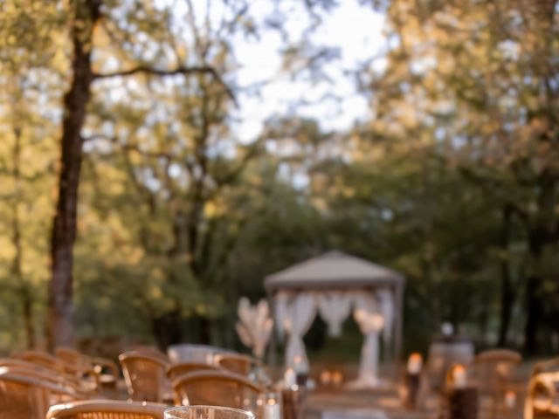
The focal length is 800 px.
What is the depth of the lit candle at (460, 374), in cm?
681.6
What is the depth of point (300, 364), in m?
7.879
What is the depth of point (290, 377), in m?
6.043
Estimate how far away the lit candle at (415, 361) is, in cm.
1085.9
